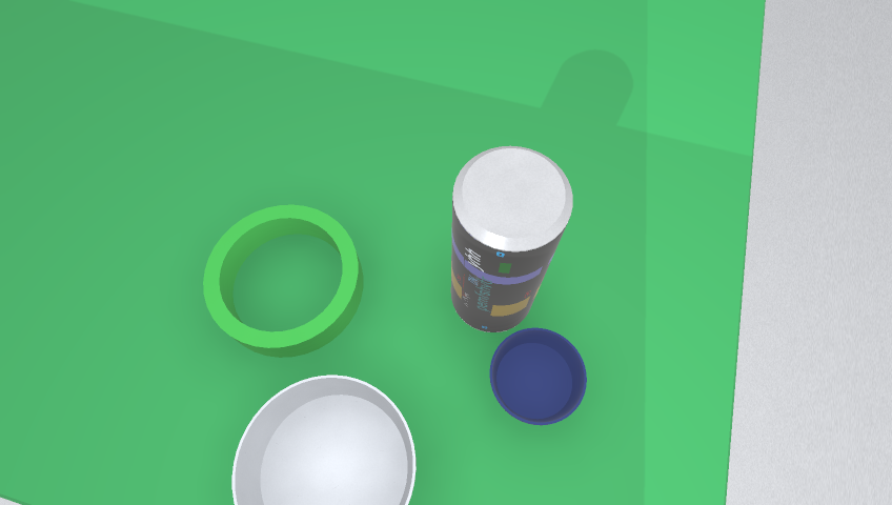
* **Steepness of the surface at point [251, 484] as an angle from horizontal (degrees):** 77
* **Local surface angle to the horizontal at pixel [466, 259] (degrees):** 90
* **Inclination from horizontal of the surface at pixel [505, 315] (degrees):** 90
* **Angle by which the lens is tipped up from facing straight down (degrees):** 24
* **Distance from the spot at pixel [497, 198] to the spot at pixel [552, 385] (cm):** 14.7
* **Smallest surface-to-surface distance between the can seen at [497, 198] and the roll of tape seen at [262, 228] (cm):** 5.8
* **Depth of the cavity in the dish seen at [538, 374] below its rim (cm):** 1.5
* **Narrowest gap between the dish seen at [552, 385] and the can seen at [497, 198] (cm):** 0.6
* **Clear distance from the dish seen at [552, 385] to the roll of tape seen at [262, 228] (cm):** 9.2
